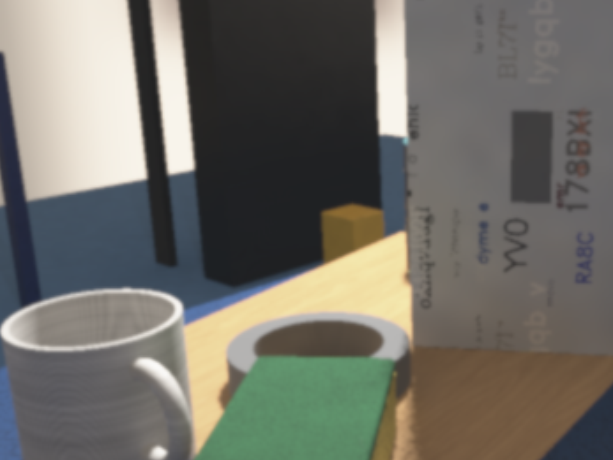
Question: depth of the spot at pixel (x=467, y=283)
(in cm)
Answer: 57.2

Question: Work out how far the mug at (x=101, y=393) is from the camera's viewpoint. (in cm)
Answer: 43.0

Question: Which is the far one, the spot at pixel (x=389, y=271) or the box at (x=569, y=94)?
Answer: spot at pixel (x=389, y=271)

